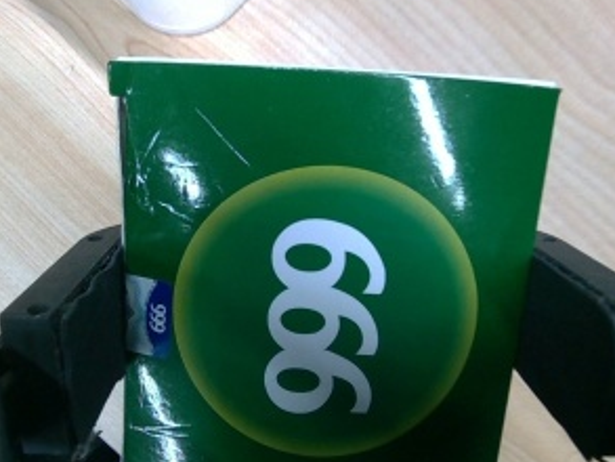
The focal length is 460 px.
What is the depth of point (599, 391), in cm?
6.7
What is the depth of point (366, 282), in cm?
8.1
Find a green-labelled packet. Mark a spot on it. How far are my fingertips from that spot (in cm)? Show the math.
Where the fingertips would meet: at (308, 244), depth ≈ 11.2 cm
Green-labelled packet: at (332, 187), depth ≈ 7.8 cm
Ahead = object depth - fingertip depth = 7.8 - 11.2 = -3.4 cm
Right of the fingertips ≈ 0.2 cm
Down from the fingertips ≈ -1.2 cm
Straight-line distance = sqrt(ahead^2 + right^2 + down^2) = sqrt((-3.4)^2 + 0.2^2 + (-1.2)^2) = 3.6 cm
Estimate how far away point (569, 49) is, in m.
0.195
